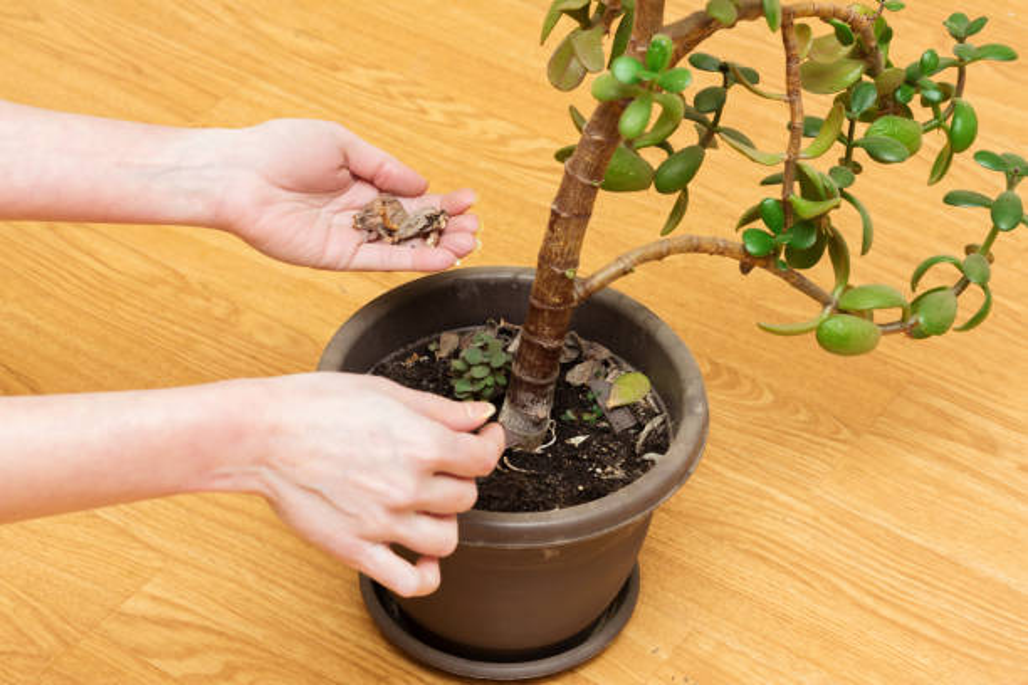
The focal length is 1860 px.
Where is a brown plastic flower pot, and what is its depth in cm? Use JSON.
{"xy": [540, 553], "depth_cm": 119.8}
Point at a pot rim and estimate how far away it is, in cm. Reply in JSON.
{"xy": [580, 512], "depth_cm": 117.6}
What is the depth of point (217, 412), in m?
1.09
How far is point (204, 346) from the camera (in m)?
1.55
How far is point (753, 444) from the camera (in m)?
1.50
